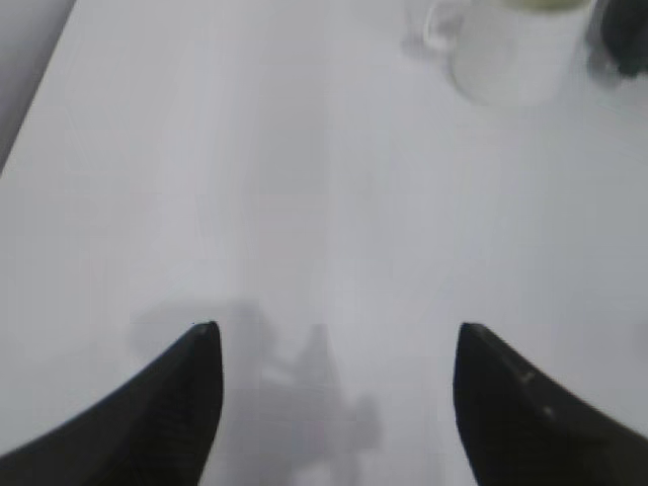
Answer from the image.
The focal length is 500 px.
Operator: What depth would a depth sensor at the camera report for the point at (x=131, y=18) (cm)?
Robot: 47.6 cm
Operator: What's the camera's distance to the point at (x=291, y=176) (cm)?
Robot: 36.7 cm
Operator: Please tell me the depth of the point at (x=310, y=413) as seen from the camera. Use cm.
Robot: 27.8 cm
